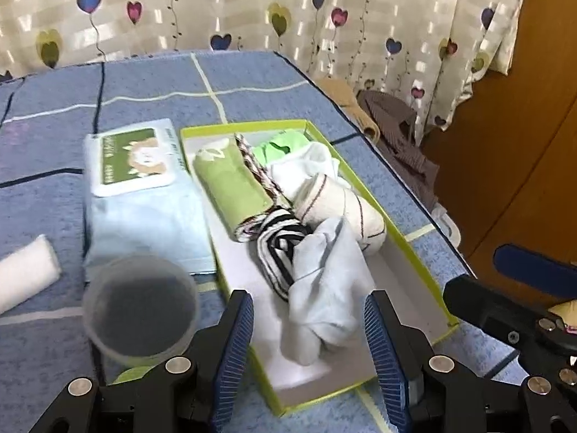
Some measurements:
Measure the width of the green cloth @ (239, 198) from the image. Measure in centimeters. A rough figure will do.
4 cm

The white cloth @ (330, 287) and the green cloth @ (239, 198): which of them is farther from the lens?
the green cloth

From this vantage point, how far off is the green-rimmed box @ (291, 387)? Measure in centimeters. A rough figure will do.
21 cm

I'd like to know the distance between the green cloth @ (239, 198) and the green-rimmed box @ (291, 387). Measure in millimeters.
155 mm

